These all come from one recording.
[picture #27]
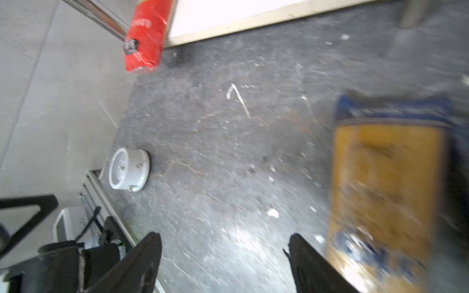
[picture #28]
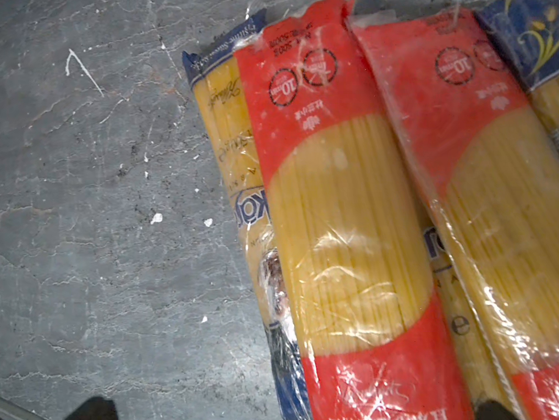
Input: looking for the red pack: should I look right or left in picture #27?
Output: left
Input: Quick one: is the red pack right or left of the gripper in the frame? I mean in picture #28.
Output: right
